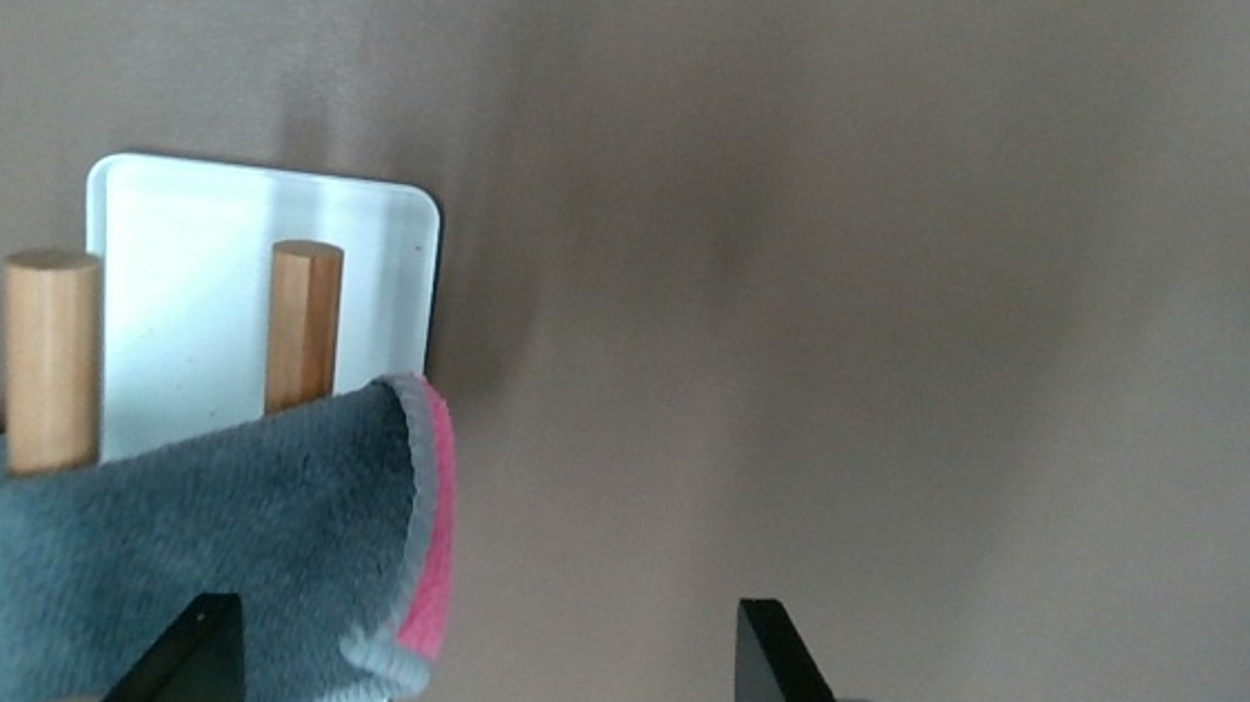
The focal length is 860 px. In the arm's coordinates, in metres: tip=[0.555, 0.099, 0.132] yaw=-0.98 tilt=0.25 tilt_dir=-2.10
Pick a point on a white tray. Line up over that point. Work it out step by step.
White tray: at (187, 232)
Going straight down, the gripper lands at: (470, 352)
Error right in the picture: about -0.086 m
Error up in the picture: about 0.047 m
Picture right, in the arm's axes = (cos(yaw), sin(yaw)) = (cos(-0.98), sin(-0.98)) = (0.557, -0.830)
Picture up, in the arm's axes = (-sin(yaw), cos(yaw)) = (0.830, 0.557)
Move = error right * picture right + error up * picture up = -0.086 * (0.557, -0.830) + 0.047 * (0.830, 0.557) = (-0.009, 0.098) m
Goal = tip + move = (0.555, 0.099) + (-0.009, 0.098) = (0.546, 0.197) m
Distance to move = sqrt((-0.009)^2 + 0.098^2) = 0.098 m
Lined up before the move (within 0.02 m)? 0.098 >= 0.02, so no
